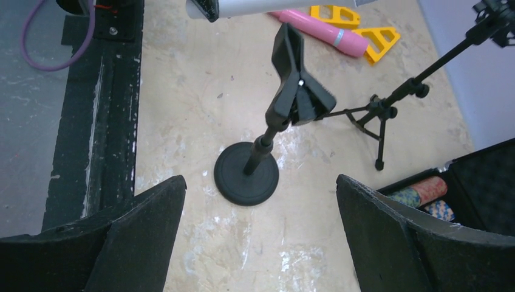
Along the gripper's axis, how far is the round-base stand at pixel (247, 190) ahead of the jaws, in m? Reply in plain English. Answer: The along-axis distance from the fingertips to the round-base stand at pixel (247, 190) works out to 0.165 m.
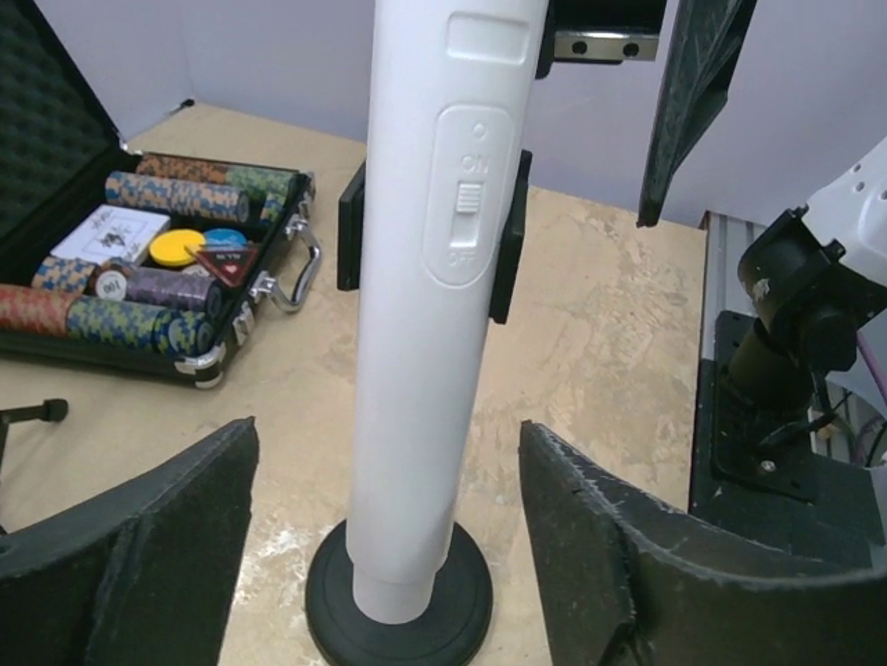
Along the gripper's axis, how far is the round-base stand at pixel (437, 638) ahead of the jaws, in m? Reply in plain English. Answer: The along-axis distance from the fingertips to the round-base stand at pixel (437, 638) works out to 0.013 m.
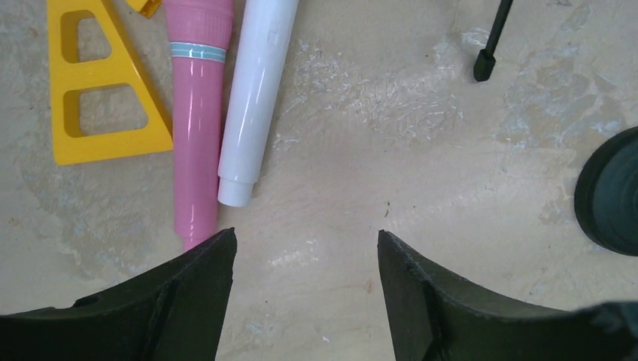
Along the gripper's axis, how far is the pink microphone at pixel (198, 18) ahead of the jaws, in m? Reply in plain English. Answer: The along-axis distance from the fingertips to the pink microphone at pixel (198, 18) works out to 0.135 m.
